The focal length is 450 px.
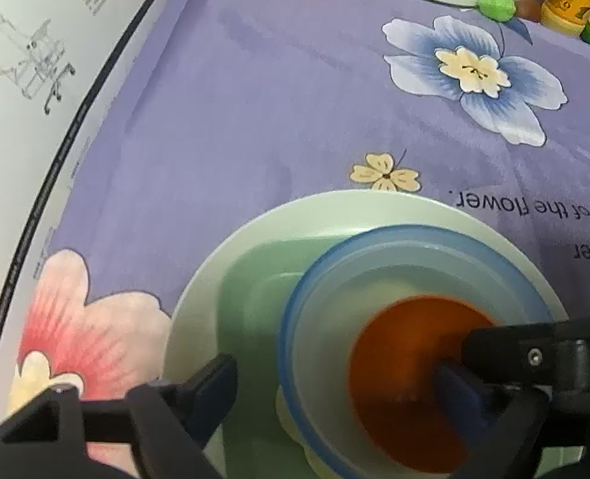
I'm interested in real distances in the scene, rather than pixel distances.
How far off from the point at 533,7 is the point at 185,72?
14.98 inches

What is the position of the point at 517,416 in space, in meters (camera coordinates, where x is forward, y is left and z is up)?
(0.080, -0.046, -0.037)

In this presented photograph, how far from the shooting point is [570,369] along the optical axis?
0.081 metres

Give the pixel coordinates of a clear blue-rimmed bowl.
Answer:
[329, 314]

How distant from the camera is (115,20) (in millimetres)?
310

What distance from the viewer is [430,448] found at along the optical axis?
0.128 meters

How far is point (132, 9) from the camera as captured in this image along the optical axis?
326 mm

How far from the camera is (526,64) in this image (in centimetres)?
34.9

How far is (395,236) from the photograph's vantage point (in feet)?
0.552

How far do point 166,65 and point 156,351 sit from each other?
207mm

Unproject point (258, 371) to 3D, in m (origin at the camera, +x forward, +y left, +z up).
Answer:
(0.181, 0.016, -0.055)

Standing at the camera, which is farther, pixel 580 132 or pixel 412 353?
pixel 580 132

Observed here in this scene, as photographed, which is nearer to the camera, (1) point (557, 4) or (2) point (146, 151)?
(2) point (146, 151)

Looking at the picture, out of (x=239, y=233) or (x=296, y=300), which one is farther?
(x=239, y=233)

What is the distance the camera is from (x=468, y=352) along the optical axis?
0.129 meters

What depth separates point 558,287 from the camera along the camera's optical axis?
21.9 cm

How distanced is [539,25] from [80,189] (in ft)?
1.535

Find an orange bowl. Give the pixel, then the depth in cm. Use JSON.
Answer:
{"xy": [402, 343], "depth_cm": 14.8}

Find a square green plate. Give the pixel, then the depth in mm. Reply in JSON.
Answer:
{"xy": [251, 290], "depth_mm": 200}

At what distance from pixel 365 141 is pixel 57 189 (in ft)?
0.682

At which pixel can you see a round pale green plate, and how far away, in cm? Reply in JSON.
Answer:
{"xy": [209, 283], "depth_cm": 19.2}
